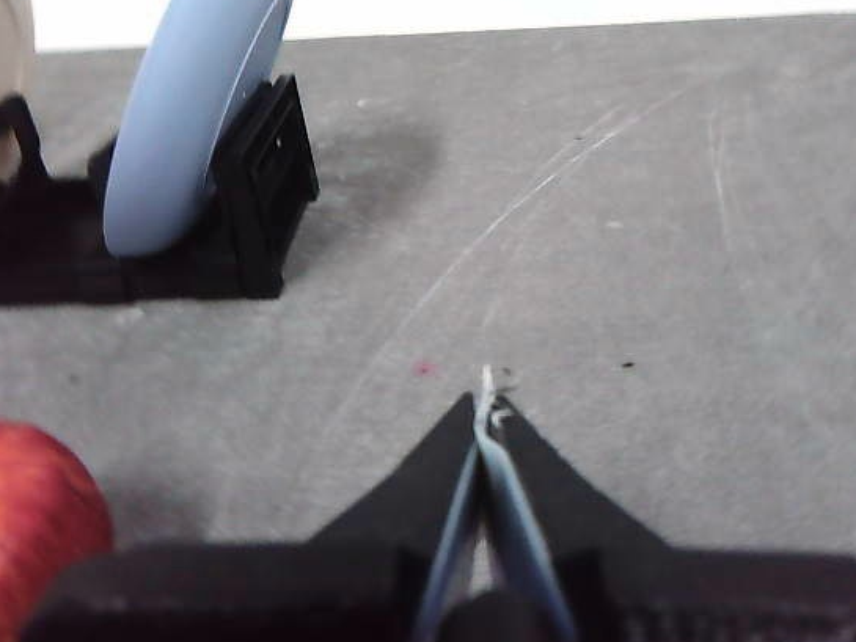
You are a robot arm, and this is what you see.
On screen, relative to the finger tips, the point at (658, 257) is higher.
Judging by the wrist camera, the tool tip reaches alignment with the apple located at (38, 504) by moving down.
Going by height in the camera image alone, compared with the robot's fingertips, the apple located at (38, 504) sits lower.
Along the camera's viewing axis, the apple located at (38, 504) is 19.4 cm out.
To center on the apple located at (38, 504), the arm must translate left.
